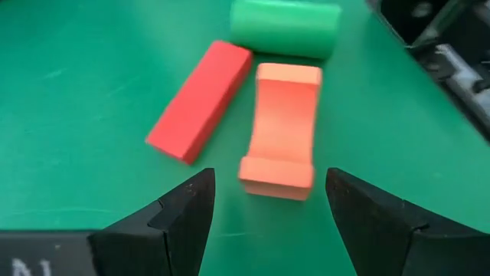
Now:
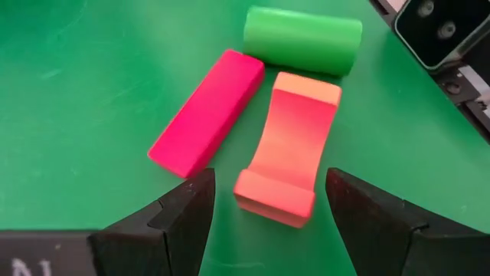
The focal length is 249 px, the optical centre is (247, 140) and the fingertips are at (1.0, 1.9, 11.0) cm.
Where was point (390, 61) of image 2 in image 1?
[372, 42]
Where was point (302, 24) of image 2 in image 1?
[284, 13]
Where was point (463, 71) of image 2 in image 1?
[441, 48]
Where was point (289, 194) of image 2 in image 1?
[289, 170]
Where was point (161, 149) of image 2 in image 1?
[158, 135]
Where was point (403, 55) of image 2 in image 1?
[385, 35]
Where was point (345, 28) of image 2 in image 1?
[325, 14]
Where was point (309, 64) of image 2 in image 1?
[294, 50]
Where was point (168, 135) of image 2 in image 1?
[164, 122]
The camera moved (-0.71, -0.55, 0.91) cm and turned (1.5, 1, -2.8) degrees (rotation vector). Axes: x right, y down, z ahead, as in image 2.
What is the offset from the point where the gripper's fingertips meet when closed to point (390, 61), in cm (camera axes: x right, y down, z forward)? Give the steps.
Same point in image 1: (372, 42)
Lens distortion: small
With the camera's turn undone = (372, 42) rotated by (-1.5, -1, 2.8) degrees = (370, 56)
Disparity in x = 370 - 390 = -20 px
Pixels from centre = 370 - 247 = 123 px
Depth = (focal length * move right - pixels from centre * move ahead) / disparity = (249 * (-0.71) - 123 * 0.91) / (-20) = (-176.79 - 111.93) / (-20) = -288.72 / (-20) = 14.4 cm
Right of the camera = (x - centre x) * depth / focal length = (390 - 247) * 14.4 / 249 = 8.3 cm
Down from the camera = (y - centre y) * depth / focal length = (61 - 140) * 14.4 / 249 = -4.6 cm
From the fingertips = (right, down, depth) - fingertips = (8.3, -4.6, 14.4) - (1.0, 1.9, 11.0) = (7.3, -6.5, 3.4) cm
Is that point where the fingertips would close? no
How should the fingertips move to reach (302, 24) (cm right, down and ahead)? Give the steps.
Same point in image 1: (284, 13)
Lens distortion: small
With the camera's turn undone = (284, 13) rotated by (-1.5, -1, 2.8) degrees = (285, 23)
Disparity in x = 285 - 302 = -17 px
Pixels from centre = 285 - 247 = 38 px
Depth = (focal length * move right - pixels from centre * move ahead) / disparity = (249 * (-0.71) - 38 * 0.91) / (-17) = (-176.79 - 34.58) / (-17) = -211.37 / (-17) = 12.4 cm
Right of the camera = (x - centre x) * depth / focal length = (302 - 247) * 12.4 / 249 = 2.7 cm
Down from the camera = (y - centre y) * depth / focal length = (24 - 140) * 12.4 / 249 = -5.8 cm
From the fingertips = (right, down, depth) - fingertips = (2.7, -5.8, 12.4) - (1.0, 1.9, 11.0) = (1.7, -7.7, 1.4) cm
Is that point where the fingertips would close? no
